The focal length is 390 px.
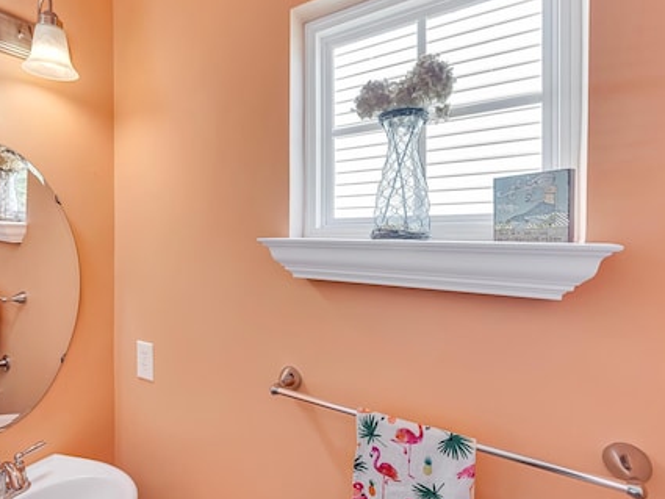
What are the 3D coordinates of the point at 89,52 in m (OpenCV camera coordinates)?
(-0.84, -0.68, 1.22)

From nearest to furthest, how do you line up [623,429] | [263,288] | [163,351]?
[623,429]
[263,288]
[163,351]

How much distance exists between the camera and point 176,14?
3.86ft

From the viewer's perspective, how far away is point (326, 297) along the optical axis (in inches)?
38.0

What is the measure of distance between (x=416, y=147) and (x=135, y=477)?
4.73 ft

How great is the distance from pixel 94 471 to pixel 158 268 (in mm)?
650

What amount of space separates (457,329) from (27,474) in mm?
1287

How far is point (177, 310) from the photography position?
1.20m

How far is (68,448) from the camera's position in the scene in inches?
47.3

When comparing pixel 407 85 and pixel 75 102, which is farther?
pixel 75 102

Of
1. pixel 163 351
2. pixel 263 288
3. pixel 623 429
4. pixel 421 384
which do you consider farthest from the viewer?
pixel 163 351

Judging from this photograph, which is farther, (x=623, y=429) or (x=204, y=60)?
(x=204, y=60)

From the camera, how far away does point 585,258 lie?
66 centimetres

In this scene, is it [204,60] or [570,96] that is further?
[204,60]

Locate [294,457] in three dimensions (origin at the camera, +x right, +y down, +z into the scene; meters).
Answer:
(-0.11, 0.54, 1.01)

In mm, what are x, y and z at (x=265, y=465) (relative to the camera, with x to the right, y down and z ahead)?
(-193, 594, 1055)

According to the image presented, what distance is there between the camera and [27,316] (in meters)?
1.08

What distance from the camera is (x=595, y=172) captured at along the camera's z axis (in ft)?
2.40

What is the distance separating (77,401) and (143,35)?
127 cm

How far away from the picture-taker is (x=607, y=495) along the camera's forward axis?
741 mm

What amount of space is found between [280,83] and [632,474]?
1058 millimetres

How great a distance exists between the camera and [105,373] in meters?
1.32

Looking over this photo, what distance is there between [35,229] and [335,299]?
955mm
